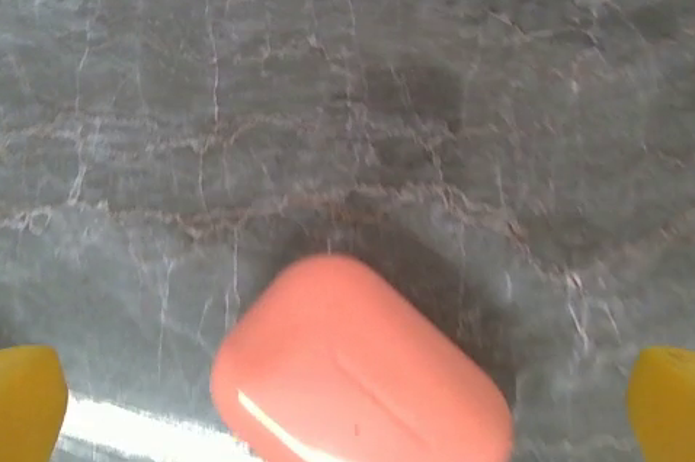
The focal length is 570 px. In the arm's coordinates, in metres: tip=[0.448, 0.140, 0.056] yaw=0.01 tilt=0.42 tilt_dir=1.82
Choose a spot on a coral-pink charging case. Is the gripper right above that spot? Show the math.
Coral-pink charging case: pixel (361, 392)
Spot straight below the gripper: (353, 337)
Gap right in the picture ≈ 0.002 m
Gap up in the picture ≈ -0.009 m
Picture right, in the arm's axes = (cos(yaw), sin(yaw)) = (cos(0.01), sin(0.01)) = (1.000, 0.010)
Picture up, in the arm's axes = (-sin(yaw), cos(yaw)) = (-0.010, 1.000)
Move = gap right × picture right + gap up × picture up = 0.002 × (1.000, 0.010) + (-0.009) × (-0.010, 1.000) = (0.002, -0.009) m
Goal = tip + move = (0.448, 0.140) + (0.002, -0.009) = (0.450, 0.131) m
Distance to move = √(0.002² + (-0.009)²) = 0.009 m
Lined up (within 0.02 m)? 0.009 < 0.02, so yes
